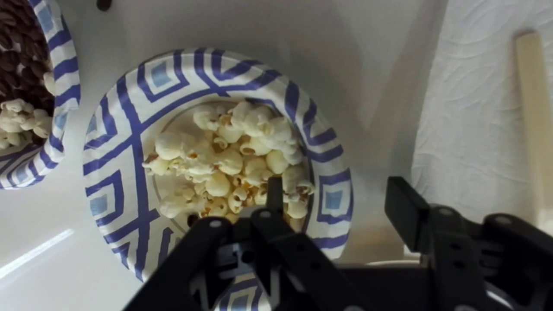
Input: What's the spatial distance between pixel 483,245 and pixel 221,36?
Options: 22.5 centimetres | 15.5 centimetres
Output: 15.5 centimetres
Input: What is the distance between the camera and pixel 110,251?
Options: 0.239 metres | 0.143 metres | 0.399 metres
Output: 0.239 metres
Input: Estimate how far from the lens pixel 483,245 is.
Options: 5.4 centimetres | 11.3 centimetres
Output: 11.3 centimetres
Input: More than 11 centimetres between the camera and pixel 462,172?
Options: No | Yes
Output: Yes
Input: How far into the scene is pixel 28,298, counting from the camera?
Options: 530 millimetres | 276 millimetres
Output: 276 millimetres
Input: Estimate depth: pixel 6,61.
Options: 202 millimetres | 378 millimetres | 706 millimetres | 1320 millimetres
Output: 202 millimetres
